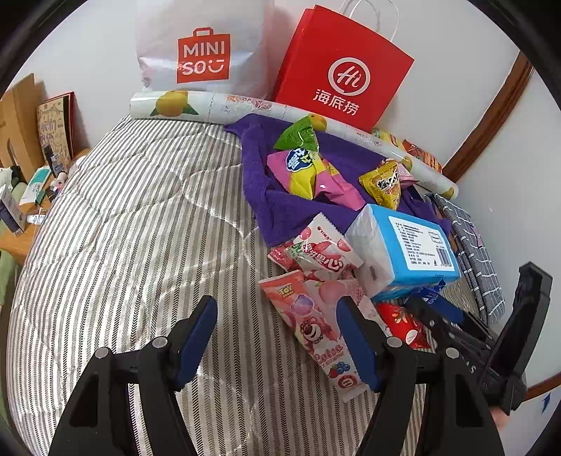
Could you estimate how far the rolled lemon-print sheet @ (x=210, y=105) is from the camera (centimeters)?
28.3 cm
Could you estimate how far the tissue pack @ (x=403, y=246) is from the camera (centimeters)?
18.6 cm
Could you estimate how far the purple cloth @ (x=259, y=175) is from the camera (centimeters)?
20.0 cm
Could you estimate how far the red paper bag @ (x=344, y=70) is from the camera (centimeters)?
28.8 cm
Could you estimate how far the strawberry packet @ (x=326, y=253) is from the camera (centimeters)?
20.6 cm
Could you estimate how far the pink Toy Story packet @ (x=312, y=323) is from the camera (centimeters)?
15.2 cm
